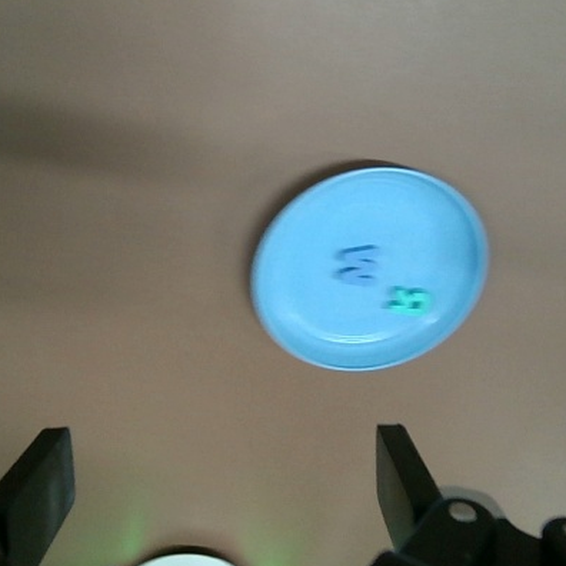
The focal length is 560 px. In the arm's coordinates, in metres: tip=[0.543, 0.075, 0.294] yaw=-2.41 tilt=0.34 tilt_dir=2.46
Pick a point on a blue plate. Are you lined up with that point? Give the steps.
Blue plate: pixel (300, 305)
Going straight down, the gripper lands at: (222, 146)
Error right in the image ≈ 0.065 m
Error up in the image ≈ -0.147 m
Image right, in the arm's axes = (cos(yaw), sin(yaw)) = (cos(-2.41), sin(-2.41)) = (-0.744, -0.668)
Image up, in the arm's axes = (-sin(yaw), cos(yaw)) = (0.668, -0.744)
Move = error right × image right + error up × image up = 0.065 × (-0.744, -0.668) + (-0.147) × (0.668, -0.744) = (-0.147, 0.066) m
New position = tip + move = (0.543, 0.075) + (-0.147, 0.066) = (0.396, 0.141) m
Length of the move = √((-0.147)² + 0.066²) = 0.161 m
Lined up (within 0.02 m)? 0.161 ≥ 0.02, so no
